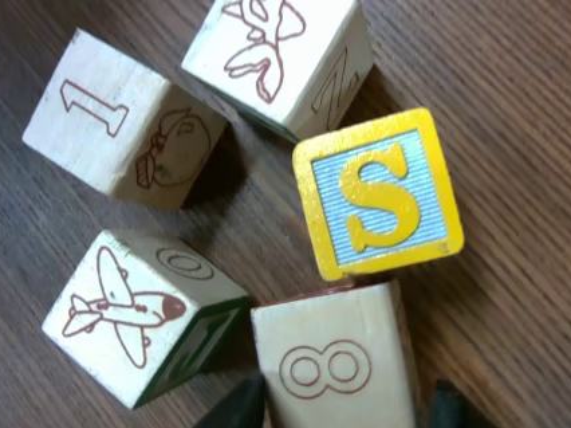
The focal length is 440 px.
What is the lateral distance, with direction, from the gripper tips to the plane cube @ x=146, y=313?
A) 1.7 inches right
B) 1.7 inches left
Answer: B)
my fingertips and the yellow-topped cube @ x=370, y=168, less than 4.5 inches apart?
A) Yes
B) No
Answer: A)
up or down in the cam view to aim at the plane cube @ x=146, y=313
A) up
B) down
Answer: A)
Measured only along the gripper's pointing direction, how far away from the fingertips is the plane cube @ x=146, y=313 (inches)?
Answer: 0.3 inches
